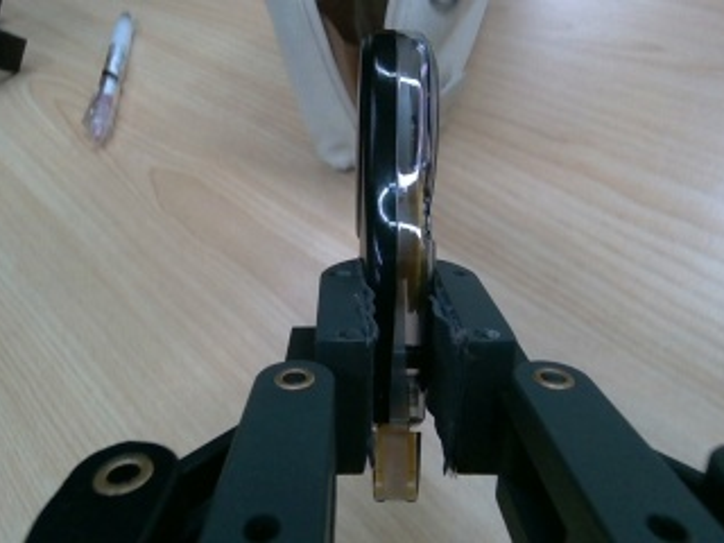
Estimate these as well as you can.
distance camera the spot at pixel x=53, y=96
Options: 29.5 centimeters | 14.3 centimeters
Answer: 29.5 centimeters
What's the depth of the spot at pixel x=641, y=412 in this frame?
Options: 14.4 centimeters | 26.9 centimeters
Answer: 14.4 centimeters
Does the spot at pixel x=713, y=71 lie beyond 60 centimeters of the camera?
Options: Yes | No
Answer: No
